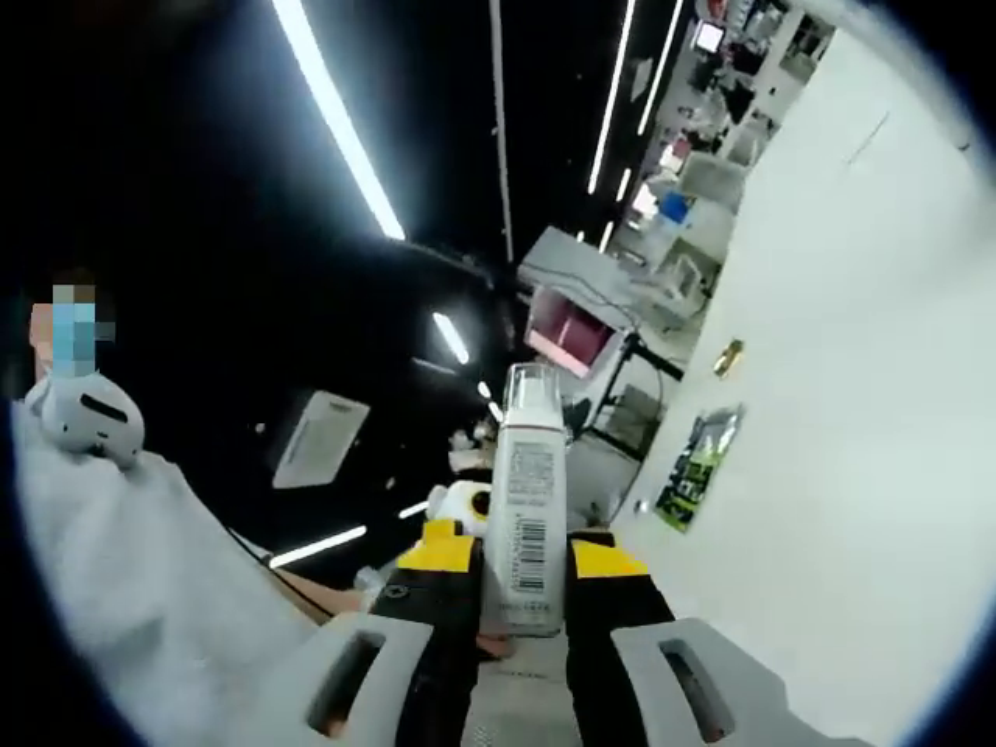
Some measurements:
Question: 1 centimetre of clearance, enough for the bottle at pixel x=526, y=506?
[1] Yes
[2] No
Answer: 2

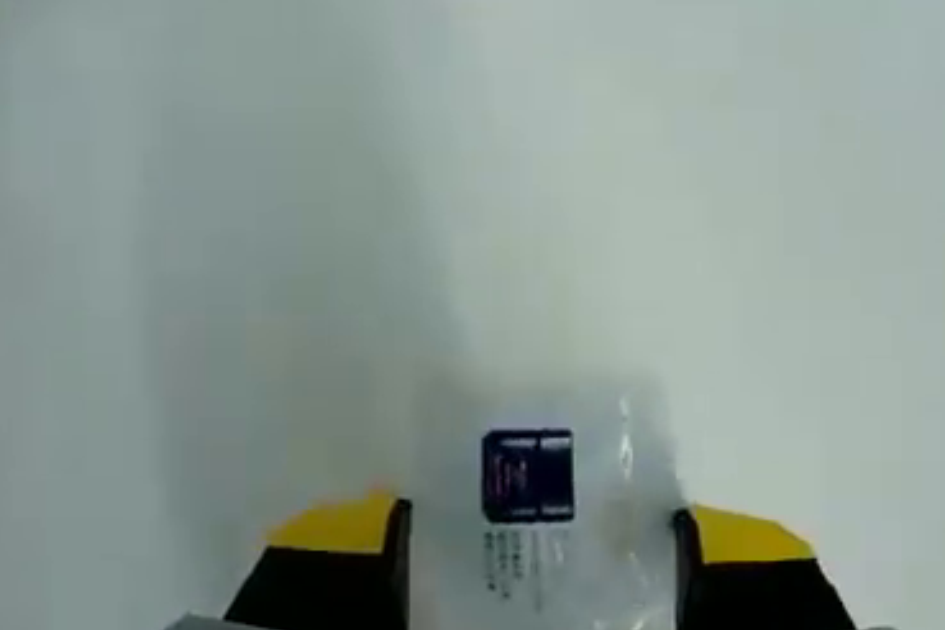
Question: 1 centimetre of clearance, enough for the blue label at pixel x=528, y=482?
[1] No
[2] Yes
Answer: 1

